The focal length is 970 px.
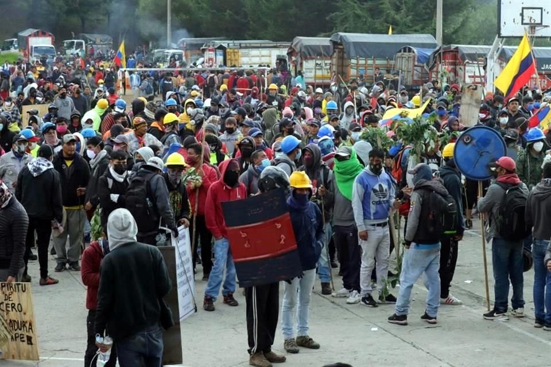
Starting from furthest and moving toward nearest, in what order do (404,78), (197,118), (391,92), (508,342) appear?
(404,78)
(391,92)
(197,118)
(508,342)

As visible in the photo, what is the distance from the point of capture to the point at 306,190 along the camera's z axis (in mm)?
8547

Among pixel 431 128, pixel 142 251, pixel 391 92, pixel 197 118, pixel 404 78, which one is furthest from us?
pixel 404 78

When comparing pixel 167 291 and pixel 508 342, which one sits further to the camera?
pixel 508 342

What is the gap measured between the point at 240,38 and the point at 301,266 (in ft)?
203

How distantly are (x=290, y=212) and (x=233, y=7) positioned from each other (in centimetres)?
6272

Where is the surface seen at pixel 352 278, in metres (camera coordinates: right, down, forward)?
(0.87, 1.08, 10.89)

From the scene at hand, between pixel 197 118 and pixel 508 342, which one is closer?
pixel 508 342

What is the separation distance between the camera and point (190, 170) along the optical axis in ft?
36.8

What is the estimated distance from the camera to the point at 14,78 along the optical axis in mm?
38406

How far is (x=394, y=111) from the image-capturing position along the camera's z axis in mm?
15852

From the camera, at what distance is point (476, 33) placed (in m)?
59.3

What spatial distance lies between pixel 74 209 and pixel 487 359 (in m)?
6.11

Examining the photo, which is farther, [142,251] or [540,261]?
[540,261]

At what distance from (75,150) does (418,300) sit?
205 inches

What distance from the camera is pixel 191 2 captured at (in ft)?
235

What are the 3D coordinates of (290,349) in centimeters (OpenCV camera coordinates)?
(14, 151, 877)

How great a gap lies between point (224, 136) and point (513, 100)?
596cm

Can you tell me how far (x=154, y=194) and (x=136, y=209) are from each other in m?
0.23

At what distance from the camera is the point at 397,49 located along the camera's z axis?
39.6 metres

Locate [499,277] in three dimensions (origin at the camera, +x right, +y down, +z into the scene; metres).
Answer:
(2.29, 0.97, 9.91)

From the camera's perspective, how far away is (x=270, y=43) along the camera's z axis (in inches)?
1987

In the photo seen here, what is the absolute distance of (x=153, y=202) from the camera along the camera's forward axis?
9766 millimetres
